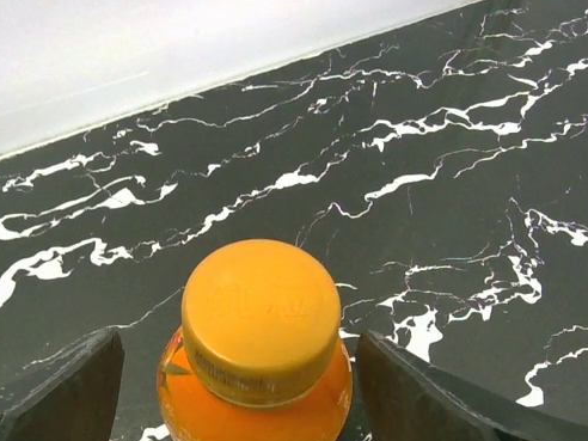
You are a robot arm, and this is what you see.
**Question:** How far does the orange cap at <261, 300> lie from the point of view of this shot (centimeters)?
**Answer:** roughly 11.2 centimeters

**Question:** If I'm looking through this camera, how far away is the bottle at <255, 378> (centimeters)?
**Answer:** roughly 10.6 centimeters

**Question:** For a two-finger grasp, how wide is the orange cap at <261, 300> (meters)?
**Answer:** roughly 0.037 meters

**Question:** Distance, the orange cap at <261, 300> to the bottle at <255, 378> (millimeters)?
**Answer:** roughly 19 millimeters

